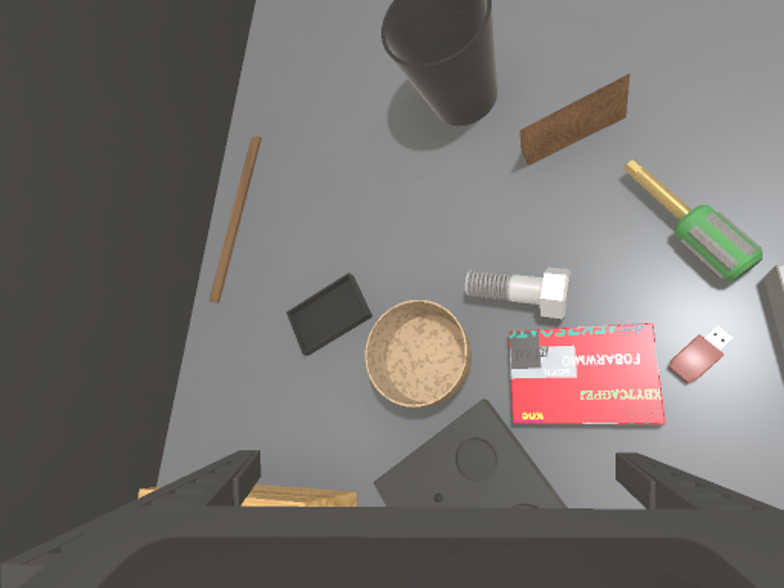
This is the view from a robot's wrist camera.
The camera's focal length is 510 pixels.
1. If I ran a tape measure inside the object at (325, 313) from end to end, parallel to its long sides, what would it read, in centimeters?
6
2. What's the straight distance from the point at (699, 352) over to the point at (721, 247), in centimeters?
7
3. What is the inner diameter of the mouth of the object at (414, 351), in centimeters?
7
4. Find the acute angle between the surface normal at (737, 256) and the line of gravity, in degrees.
8
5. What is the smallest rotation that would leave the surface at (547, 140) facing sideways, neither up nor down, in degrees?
0
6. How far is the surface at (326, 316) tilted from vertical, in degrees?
90
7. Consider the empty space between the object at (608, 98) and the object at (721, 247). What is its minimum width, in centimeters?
4
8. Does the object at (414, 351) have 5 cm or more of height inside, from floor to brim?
Nope.
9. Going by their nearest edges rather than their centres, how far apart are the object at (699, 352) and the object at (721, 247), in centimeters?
3
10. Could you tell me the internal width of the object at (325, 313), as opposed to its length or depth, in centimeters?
4
